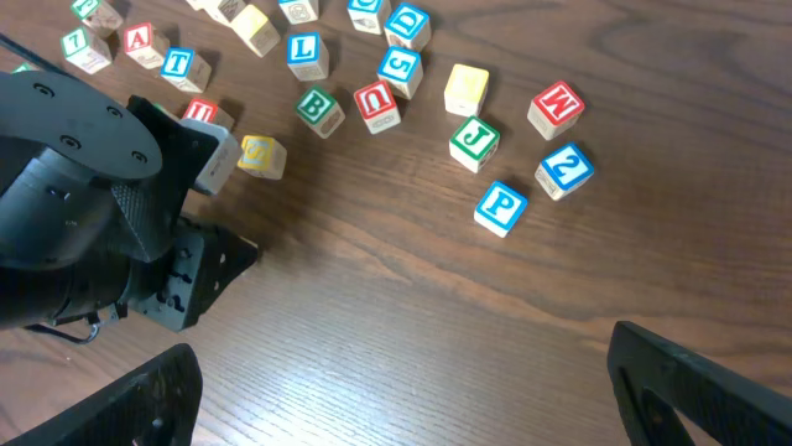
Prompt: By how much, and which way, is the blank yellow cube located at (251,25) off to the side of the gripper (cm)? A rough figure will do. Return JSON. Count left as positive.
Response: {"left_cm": 14}

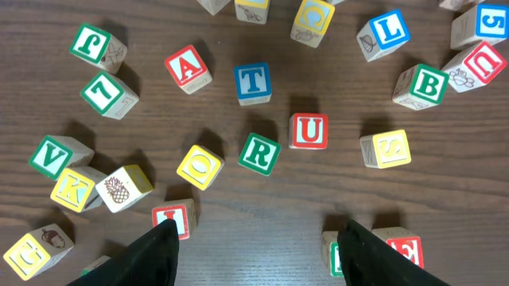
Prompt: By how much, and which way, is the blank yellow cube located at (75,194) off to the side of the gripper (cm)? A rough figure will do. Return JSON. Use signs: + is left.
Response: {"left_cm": 16}

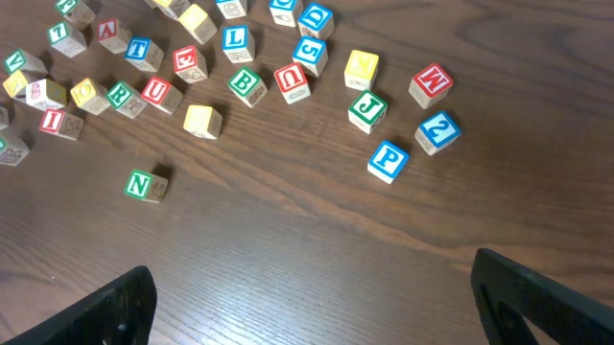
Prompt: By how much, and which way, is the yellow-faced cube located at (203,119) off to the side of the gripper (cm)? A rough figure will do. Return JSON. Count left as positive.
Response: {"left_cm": 12}

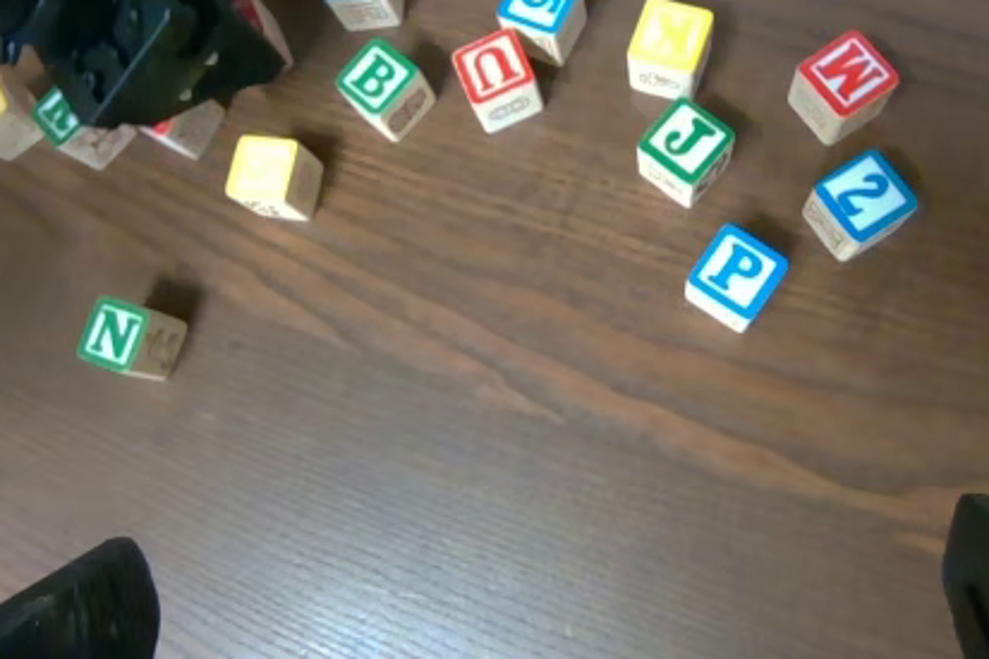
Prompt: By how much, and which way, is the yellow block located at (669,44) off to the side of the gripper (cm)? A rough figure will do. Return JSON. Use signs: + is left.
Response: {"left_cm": -6}

